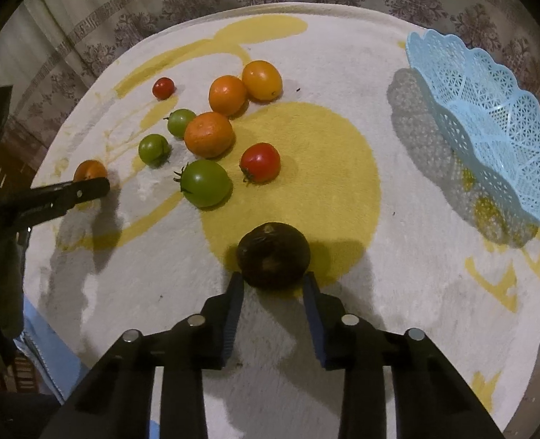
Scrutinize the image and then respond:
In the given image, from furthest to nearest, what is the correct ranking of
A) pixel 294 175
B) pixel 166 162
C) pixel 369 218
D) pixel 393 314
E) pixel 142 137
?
pixel 142 137 → pixel 166 162 → pixel 294 175 → pixel 369 218 → pixel 393 314

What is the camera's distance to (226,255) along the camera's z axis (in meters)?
0.145

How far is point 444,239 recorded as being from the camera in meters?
0.113

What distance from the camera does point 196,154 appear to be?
0.535ft

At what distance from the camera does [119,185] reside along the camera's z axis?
189 millimetres

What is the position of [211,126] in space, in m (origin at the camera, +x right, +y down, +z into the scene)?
(-0.044, -0.069, 0.152)

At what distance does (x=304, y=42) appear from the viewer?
0.211m

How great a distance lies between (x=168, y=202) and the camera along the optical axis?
6.64 inches

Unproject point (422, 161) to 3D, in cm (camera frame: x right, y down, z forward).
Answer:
(11.4, -4.4, 13.4)

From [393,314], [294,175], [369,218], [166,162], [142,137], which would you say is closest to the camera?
[393,314]

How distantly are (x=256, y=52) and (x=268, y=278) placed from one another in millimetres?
259

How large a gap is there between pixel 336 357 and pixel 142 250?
0.161 m

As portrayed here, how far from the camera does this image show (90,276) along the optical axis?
16.2 centimetres

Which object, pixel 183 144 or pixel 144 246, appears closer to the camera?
pixel 144 246

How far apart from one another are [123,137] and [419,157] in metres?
0.306

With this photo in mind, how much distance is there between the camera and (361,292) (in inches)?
4.67

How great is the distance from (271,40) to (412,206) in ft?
0.871

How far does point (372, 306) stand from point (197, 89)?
0.866 ft

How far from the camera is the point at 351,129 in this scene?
0.156 meters

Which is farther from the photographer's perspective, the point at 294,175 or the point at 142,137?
the point at 142,137

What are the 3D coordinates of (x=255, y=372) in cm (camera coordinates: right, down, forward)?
(-1.0, 9.6, 11.6)

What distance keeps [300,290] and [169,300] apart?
94 millimetres

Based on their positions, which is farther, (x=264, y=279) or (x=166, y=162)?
(x=166, y=162)
